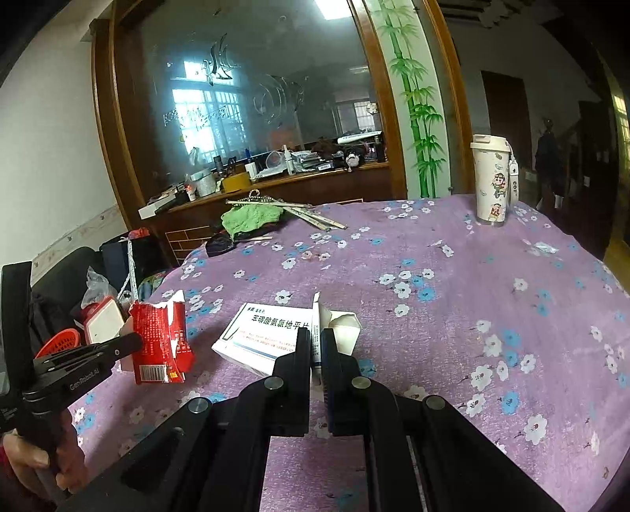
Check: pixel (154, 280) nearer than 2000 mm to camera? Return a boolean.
true

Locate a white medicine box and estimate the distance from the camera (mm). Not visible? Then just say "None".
(264, 335), 153 mm

